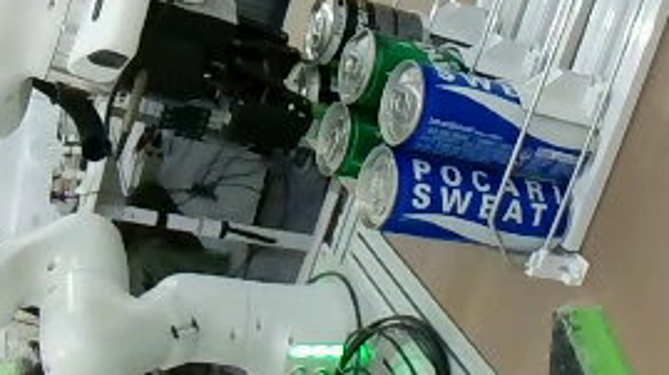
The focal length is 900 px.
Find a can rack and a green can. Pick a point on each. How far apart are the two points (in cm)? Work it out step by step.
Can rack: at (565, 18), depth ~ 62.6 cm
Green can: at (349, 137), depth ~ 59.7 cm
Offset across the image ~ 17.3 cm
Depth offset = 62.6 - 59.7 = 2.9 cm
Distance = sqrt(offset across the image**2 + depth offset**2) = sqrt(17.3**2 + 2.9**2) = 17.5 cm
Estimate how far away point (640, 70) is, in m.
0.550
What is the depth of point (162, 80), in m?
0.611
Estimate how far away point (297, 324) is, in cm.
109.8
